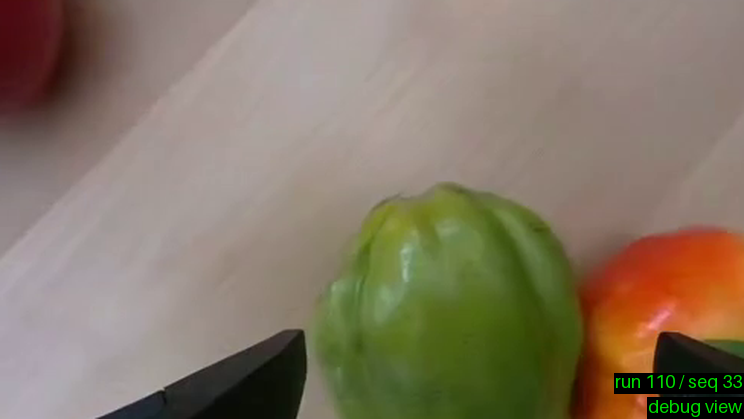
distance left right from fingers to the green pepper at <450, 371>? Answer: left 0.7 centimetres
